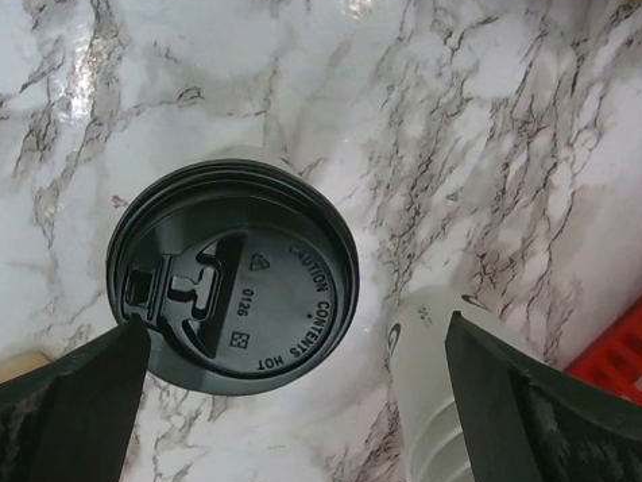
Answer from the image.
farthest of the takeout coffee cup at [235, 277] and the surface at [207, 435]: the surface at [207, 435]
estimated depth of the surface at [239, 205]: 170 mm
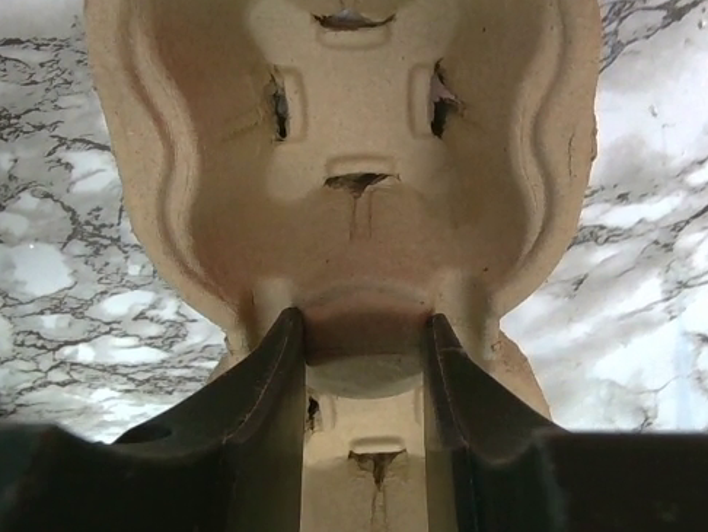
farthest of the surface at [238, 118] and the surface at [512, 98]: the surface at [238, 118]
estimated depth of the cup carrier at [348, 112]: 161 mm
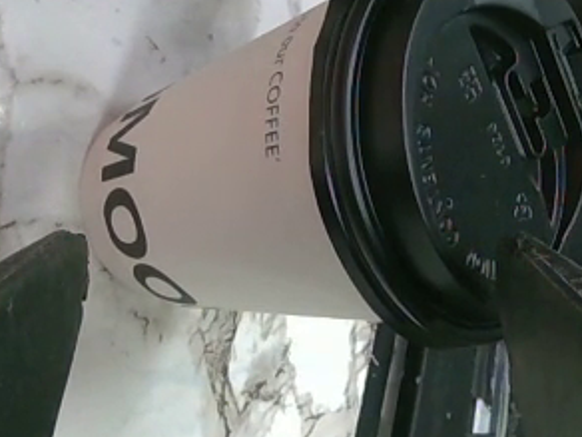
farthest of the surface at [66, 148] and the cup at [238, 166]: the surface at [66, 148]
estimated depth of the surface at [469, 214]: 153 mm
